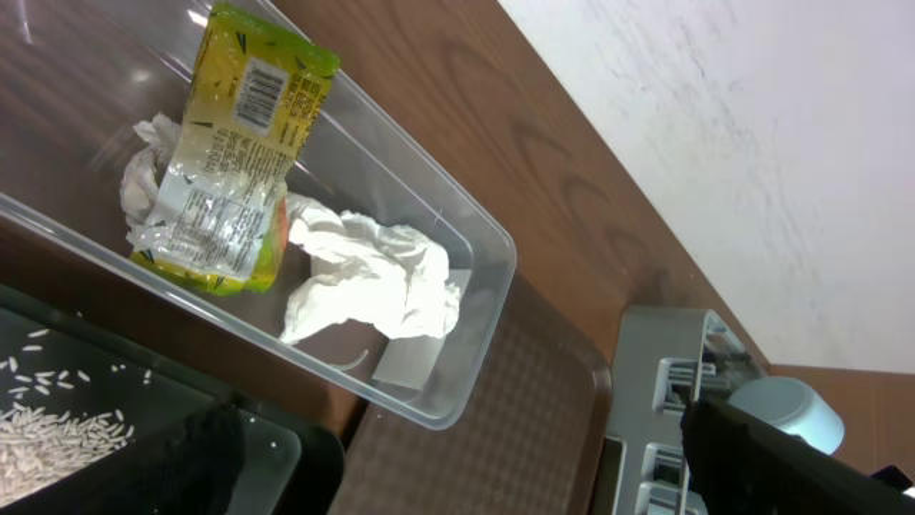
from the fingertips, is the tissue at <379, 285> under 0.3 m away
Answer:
Yes
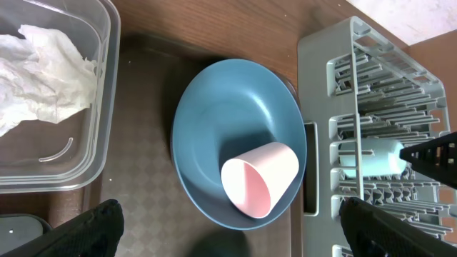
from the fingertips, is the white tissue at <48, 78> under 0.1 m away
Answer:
No
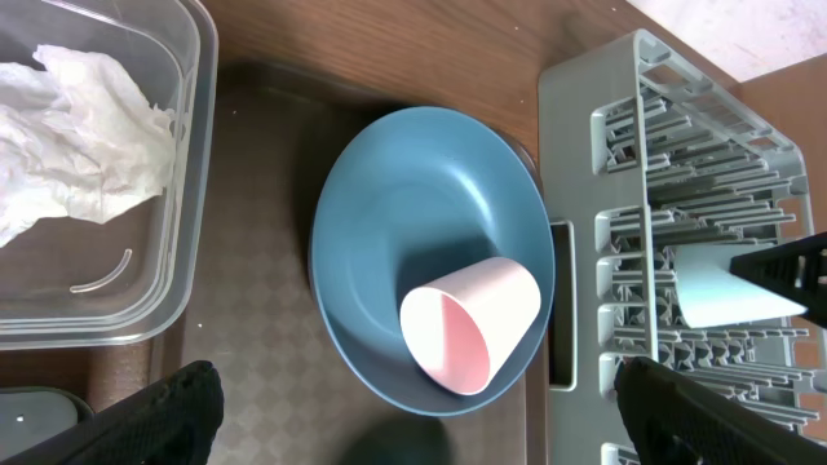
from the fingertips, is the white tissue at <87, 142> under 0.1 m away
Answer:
No
